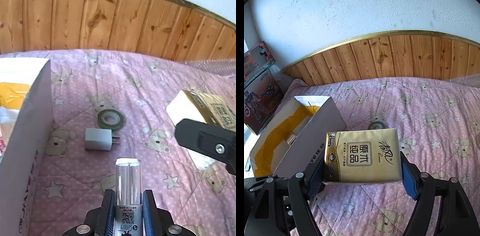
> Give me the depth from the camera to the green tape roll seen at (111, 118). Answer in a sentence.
Seen from the camera, the green tape roll seen at (111, 118) lies at a depth of 33.1 cm.
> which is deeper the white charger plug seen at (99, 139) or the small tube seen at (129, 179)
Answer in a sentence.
Between the small tube seen at (129, 179) and the white charger plug seen at (99, 139), the one that lies farther from the camera is the white charger plug.
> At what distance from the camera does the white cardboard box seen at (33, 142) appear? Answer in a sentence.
The camera's distance to the white cardboard box seen at (33, 142) comes out to 19.1 cm.
